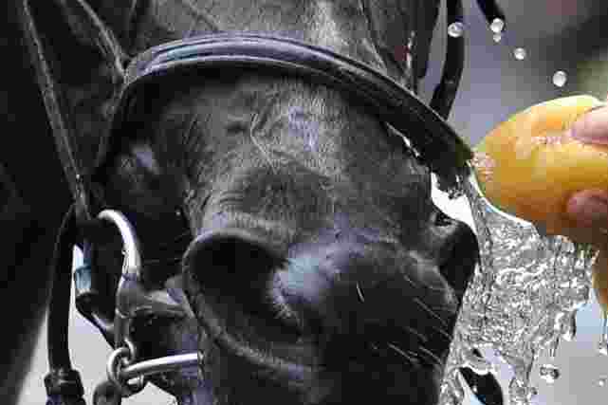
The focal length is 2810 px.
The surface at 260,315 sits 1.29 m from the camera.
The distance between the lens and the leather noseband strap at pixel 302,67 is 1.36 m.
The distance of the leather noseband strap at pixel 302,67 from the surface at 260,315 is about 0.14 m.
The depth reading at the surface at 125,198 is 1.44 m.
